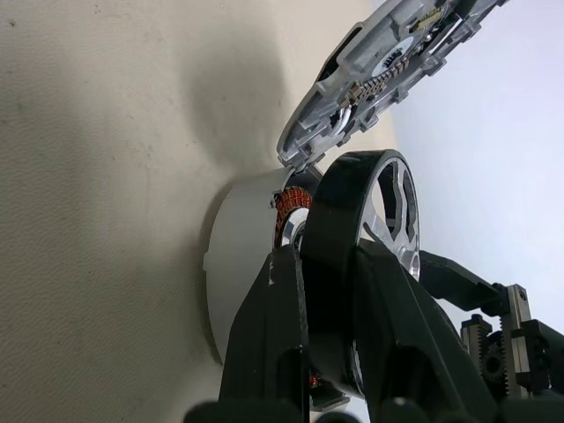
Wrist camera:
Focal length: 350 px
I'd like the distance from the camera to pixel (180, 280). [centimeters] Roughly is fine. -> 10cm
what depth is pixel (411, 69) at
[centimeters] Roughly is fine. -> 12cm
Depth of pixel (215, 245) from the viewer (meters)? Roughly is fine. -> 0.11m
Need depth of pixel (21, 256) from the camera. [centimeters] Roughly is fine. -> 6cm
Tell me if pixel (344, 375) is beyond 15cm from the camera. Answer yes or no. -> No
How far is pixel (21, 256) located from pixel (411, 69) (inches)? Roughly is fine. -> 5in
